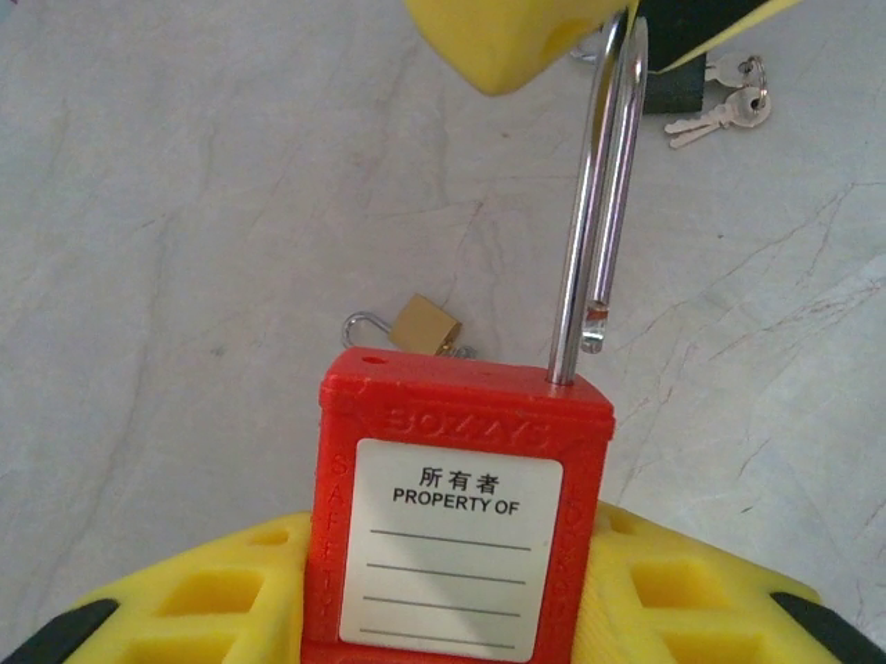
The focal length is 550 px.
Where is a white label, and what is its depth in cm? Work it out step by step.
Location: (450, 524)
Edge pixels: (349, 540), (547, 563)
Apparent size = √((547 − 349)² + (563 − 540)²) = 199 px
Real size ≈ 2.6 cm
Depth = focal length × real size / apparent size = 550 × 2.6 / 199 = 7.2 cm
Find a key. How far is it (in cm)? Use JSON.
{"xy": [734, 69], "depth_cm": 22.1}
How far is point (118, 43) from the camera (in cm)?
36.4
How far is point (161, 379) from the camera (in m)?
0.29
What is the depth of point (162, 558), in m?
0.26
